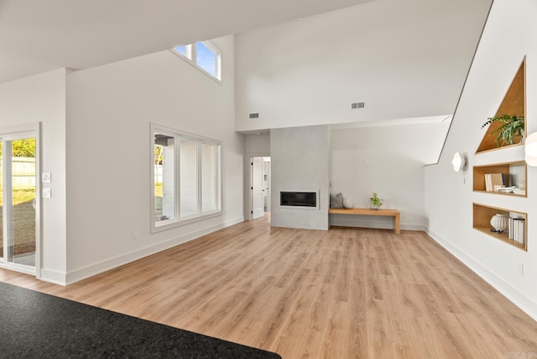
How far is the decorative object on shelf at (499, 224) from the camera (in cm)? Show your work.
Edge pixels: (499, 213), (499, 233)
Actual size ≈ 24.7 cm
Apparent size = 233 - 213 = 20 px
Focal length ≈ 250 px
Distance from the camera = focal length · actual size / apparent size = 250 · 24.7 / 20 = 308.8 cm
